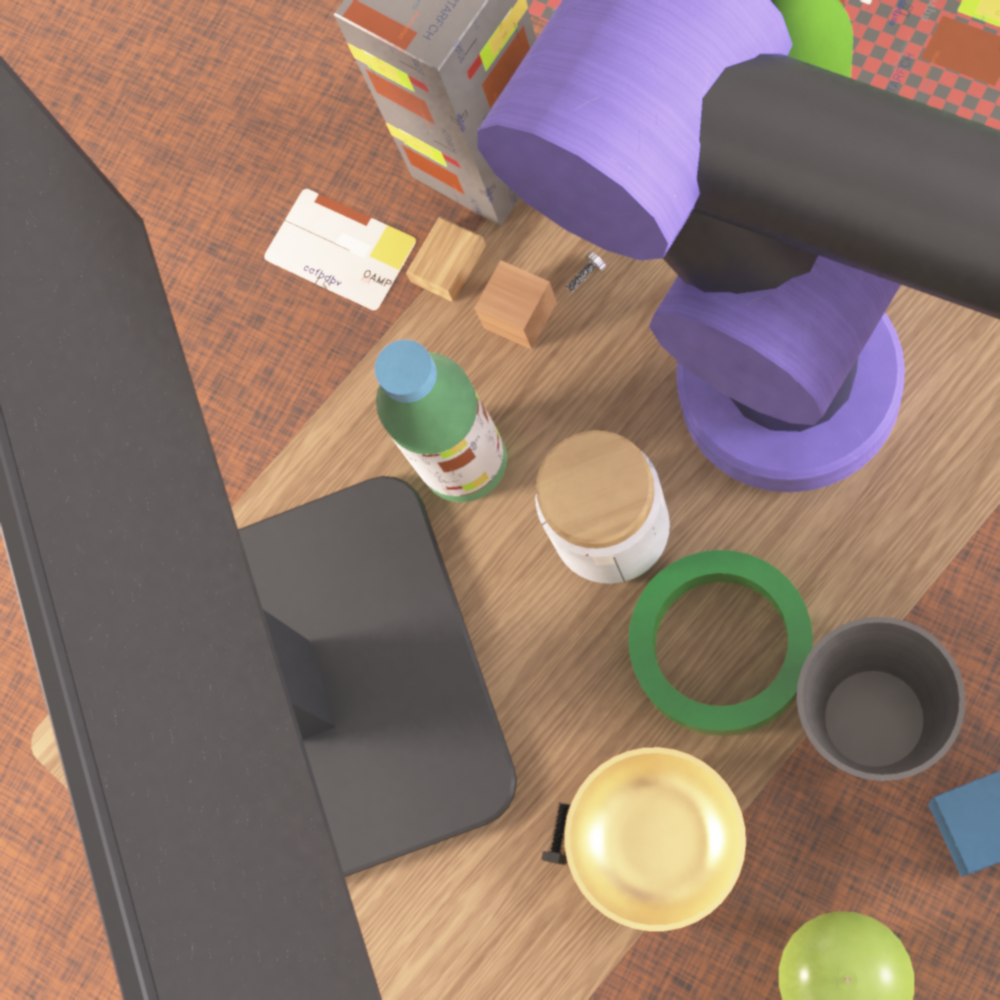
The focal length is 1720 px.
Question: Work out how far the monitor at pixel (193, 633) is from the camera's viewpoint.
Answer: The depth is 74.1 centimetres.

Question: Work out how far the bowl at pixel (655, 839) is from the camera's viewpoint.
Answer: The depth is 96.6 centimetres.

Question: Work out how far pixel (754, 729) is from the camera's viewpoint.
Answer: The depth is 97.4 centimetres.

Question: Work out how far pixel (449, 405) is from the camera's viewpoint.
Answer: The depth is 91.5 centimetres.

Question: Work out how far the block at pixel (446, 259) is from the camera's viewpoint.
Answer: The depth is 106.7 centimetres.

